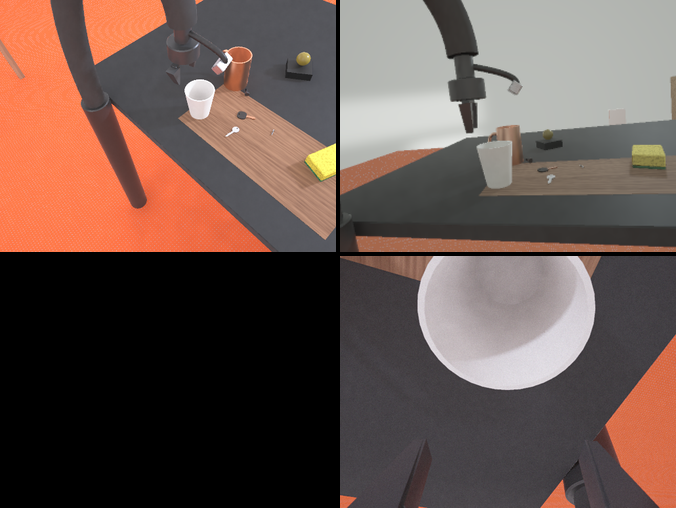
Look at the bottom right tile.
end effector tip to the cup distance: 11.0 cm.
